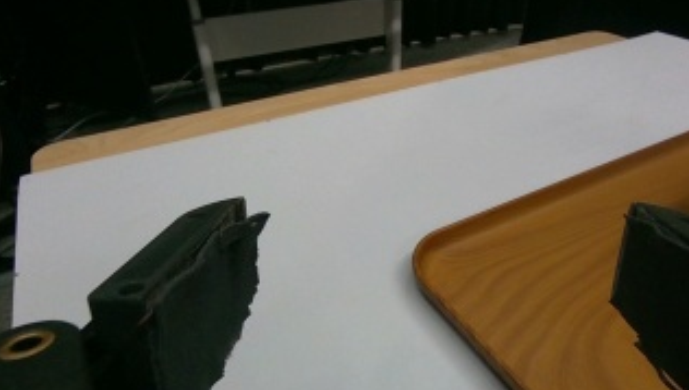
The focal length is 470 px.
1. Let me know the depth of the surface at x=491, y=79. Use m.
~0.534 m
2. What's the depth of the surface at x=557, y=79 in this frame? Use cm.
~53.1 cm
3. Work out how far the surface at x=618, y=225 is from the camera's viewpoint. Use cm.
~30.1 cm
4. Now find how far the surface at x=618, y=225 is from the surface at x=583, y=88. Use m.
~0.259 m
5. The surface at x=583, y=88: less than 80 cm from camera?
yes
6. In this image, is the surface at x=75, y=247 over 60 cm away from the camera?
no
